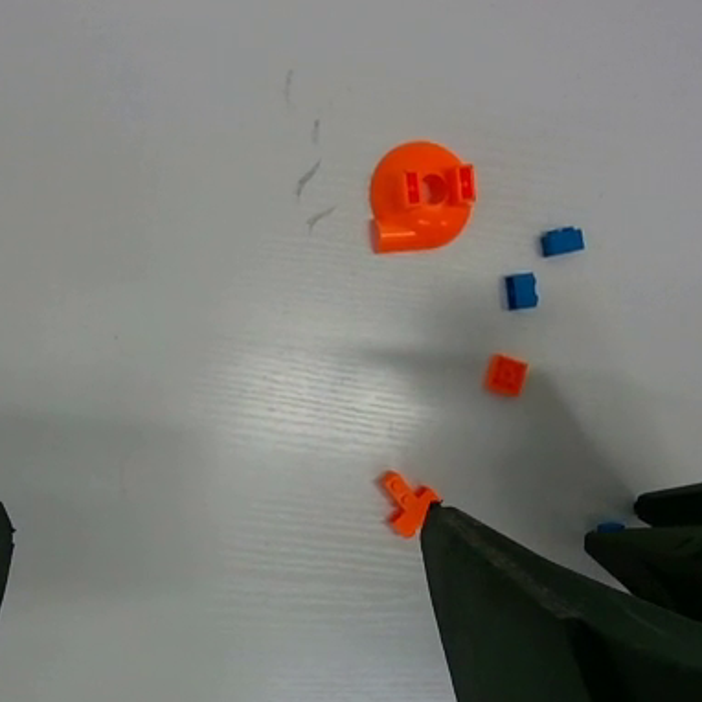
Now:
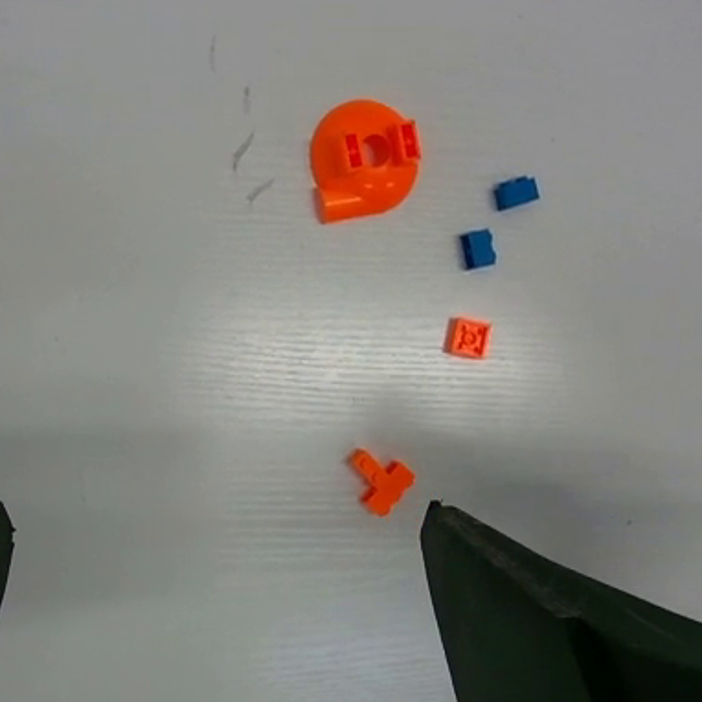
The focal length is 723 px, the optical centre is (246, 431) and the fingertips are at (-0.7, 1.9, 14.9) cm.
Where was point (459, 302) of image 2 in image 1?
[499, 340]
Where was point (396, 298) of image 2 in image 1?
[439, 330]
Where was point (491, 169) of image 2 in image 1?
[541, 218]
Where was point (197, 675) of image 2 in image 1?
[208, 675]
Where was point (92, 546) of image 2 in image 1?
[112, 539]
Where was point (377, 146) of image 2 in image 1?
[435, 185]
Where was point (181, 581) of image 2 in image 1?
[200, 581]
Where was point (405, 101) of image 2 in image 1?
[464, 147]
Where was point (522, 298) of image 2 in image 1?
[561, 342]
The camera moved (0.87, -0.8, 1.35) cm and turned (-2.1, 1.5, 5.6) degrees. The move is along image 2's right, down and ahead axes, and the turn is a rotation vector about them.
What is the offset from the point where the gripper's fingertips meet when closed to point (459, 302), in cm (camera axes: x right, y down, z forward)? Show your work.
Match in image 1: (499, 340)
Lens distortion: small, but the parallax is too slight for a reliable depth
Depth by eye ≈ 31.6 cm
Right of the camera = (x − centre x) × depth / focal length = (459 − 246) × 31.6 / 723 = 9.3 cm
Down from the camera = (y − centre y) × depth / focal length = (302 − 431) × 31.6 / 723 = -5.6 cm
From the fingertips = (right, down, depth) − fingertips = (9.3, -5.6, 31.6) − (-0.7, 1.9, 14.9) = (10.0, -7.5, 16.7) cm
Between the fingers? no
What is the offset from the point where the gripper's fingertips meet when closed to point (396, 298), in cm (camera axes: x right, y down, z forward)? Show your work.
Match in image 1: (439, 330)
Lens distortion: small, but the parallax is too slight for a reliable depth
Depth by eye ≈ 31.0 cm
Right of the camera = (x − centre x) × depth / focal length = (396 − 246) × 31.0 / 723 = 6.4 cm
Down from the camera = (y − centre y) × depth / focal length = (298 − 431) × 31.0 / 723 = -5.7 cm
From the fingertips = (right, down, depth) − fingertips = (6.4, -5.7, 31.0) − (-0.7, 1.9, 14.9) = (7.1, -7.6, 16.1) cm
Between the fingers? no
